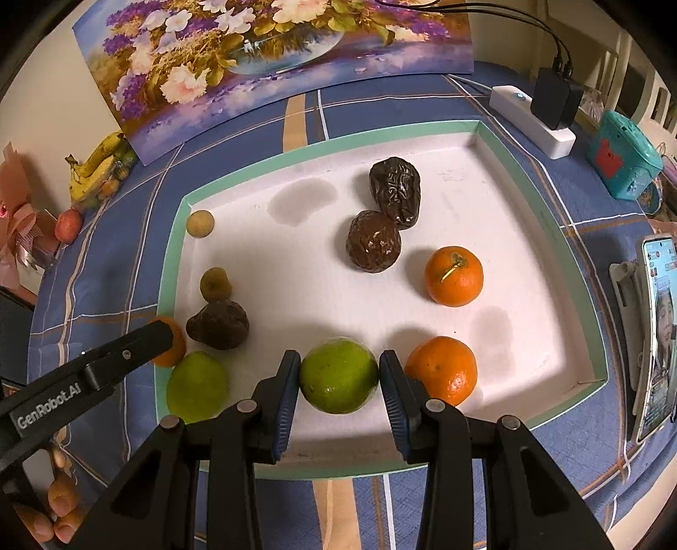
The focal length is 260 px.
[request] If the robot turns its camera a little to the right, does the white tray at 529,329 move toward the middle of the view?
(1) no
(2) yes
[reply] (2)
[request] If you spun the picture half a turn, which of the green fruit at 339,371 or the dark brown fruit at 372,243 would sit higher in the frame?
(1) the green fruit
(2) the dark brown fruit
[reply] (1)
